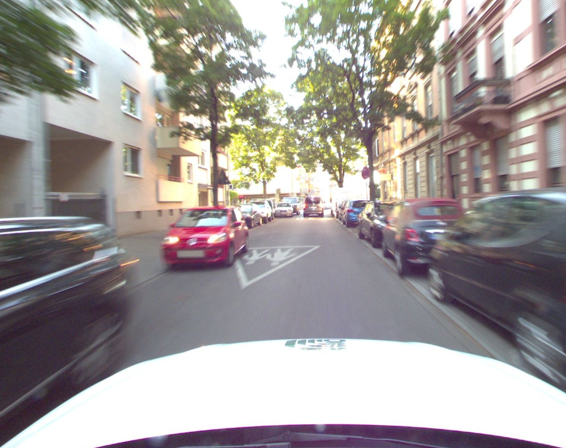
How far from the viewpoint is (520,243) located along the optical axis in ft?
10.5

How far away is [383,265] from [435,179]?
40.9 feet

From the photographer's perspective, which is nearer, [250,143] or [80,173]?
[80,173]

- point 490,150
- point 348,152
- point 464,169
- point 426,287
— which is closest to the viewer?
point 426,287

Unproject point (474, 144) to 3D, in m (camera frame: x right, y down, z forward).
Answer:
(7.78, -3.17, 14.34)

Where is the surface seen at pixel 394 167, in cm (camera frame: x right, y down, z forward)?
(901, -450, 2913)

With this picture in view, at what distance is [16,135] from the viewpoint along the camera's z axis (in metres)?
11.0

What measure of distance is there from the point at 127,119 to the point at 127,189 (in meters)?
3.16

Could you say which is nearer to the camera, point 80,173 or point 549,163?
point 549,163

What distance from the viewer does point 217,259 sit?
8818mm

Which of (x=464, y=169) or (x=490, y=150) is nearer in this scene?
(x=490, y=150)

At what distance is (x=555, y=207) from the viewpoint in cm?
296

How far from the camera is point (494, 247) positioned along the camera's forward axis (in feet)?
11.9

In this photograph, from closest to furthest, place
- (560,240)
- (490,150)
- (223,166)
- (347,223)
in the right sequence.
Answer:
1. (560,240)
2. (490,150)
3. (347,223)
4. (223,166)

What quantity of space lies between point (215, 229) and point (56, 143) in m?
11.0

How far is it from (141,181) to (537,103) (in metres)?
16.6

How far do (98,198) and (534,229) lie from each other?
16051mm

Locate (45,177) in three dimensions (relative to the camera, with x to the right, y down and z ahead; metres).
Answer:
(-7.21, -1.44, 11.91)

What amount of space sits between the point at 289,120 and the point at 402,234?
12.4 meters

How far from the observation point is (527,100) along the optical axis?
10127mm

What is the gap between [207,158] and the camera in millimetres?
29778

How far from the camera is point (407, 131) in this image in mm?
24575

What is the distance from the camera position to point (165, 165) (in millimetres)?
22846
